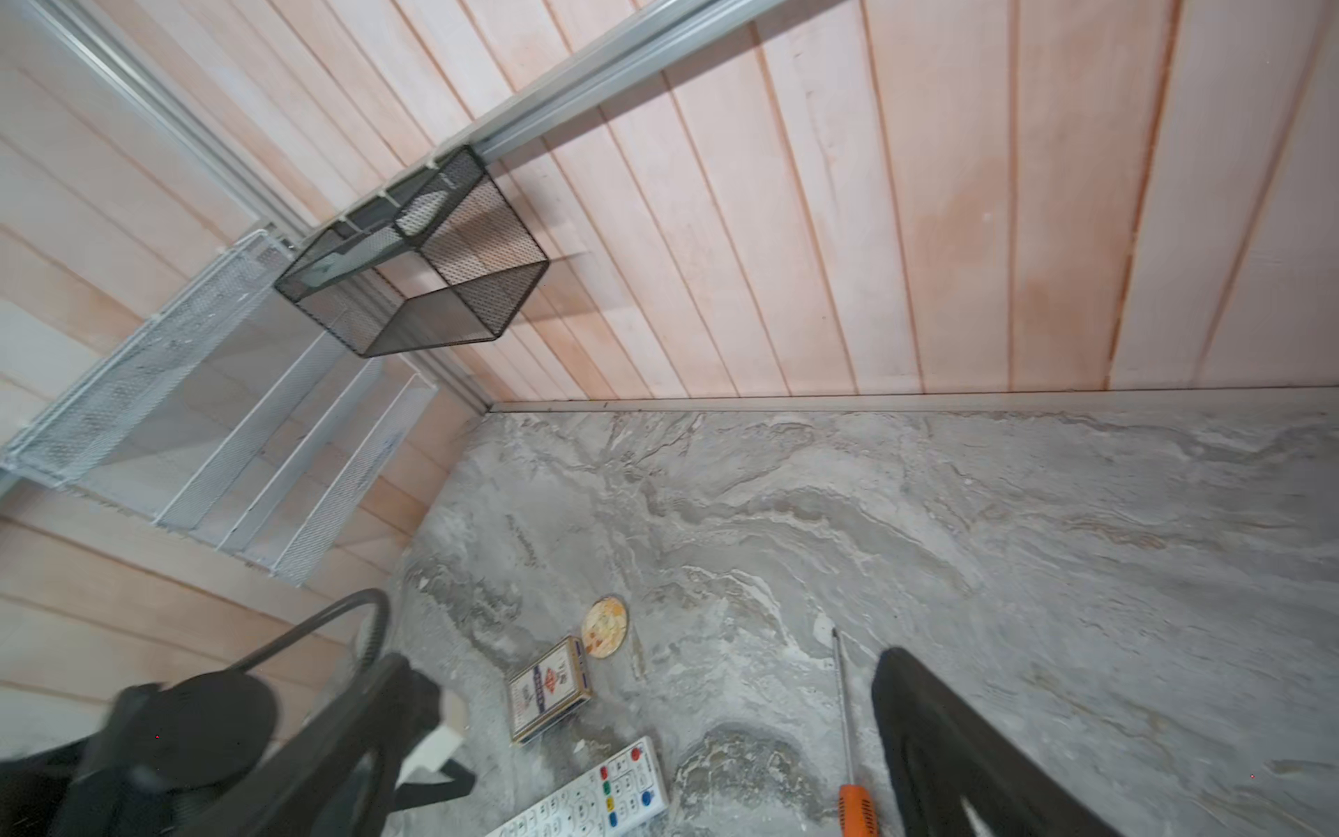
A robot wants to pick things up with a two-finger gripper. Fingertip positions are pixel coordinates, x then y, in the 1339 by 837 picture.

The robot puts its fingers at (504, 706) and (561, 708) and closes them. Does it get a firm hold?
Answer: No

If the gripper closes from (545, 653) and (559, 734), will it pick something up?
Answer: Yes

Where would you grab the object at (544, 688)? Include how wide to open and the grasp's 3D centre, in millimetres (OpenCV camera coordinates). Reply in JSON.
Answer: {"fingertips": [[545, 649], [557, 741]], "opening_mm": 89, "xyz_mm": [-92, 275, 489]}

